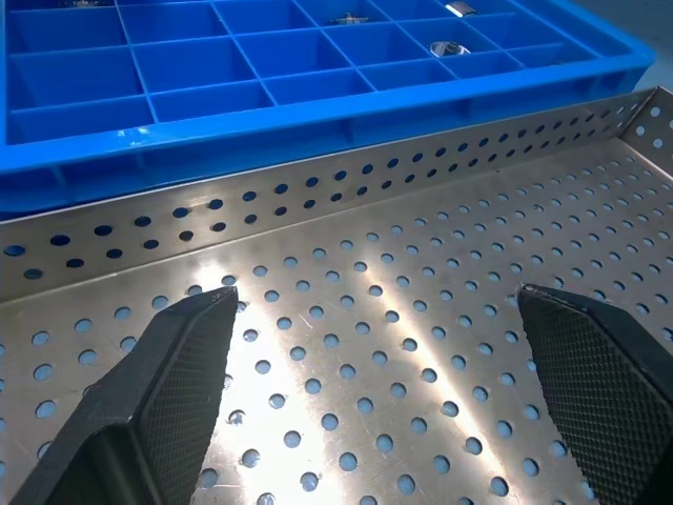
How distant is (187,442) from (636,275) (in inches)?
10.65

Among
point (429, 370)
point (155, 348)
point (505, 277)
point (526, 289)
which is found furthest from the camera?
point (505, 277)

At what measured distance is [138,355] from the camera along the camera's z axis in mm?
67

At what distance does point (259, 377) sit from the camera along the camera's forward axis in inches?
6.94

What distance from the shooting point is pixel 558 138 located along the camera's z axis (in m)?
0.296

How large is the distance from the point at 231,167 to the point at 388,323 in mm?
109

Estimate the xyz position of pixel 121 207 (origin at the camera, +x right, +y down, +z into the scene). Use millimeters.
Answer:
(-91, -20, 180)

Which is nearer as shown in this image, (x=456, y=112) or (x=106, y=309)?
(x=106, y=309)

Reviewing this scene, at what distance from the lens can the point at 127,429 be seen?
0.055 m

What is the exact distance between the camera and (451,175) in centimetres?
26.9

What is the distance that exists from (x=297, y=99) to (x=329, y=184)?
2.94 inches

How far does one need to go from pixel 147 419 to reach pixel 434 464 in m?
0.139

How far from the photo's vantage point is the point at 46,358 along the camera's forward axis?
0.573ft

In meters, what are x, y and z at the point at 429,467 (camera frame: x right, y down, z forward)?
(0.039, 0.085, 0.162)

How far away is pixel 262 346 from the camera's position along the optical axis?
18.5cm

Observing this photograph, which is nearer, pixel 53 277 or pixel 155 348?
pixel 155 348

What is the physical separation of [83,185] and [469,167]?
8.71 inches

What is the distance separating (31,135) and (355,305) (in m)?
0.184

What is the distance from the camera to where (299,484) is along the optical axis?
153 millimetres

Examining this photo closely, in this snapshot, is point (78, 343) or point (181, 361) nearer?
point (181, 361)

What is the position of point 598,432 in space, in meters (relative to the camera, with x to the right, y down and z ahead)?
(0.047, 0.031, 0.071)

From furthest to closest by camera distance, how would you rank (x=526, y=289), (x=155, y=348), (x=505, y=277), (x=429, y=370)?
(x=505, y=277)
(x=429, y=370)
(x=526, y=289)
(x=155, y=348)

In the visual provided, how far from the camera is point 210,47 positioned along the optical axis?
0.857 feet
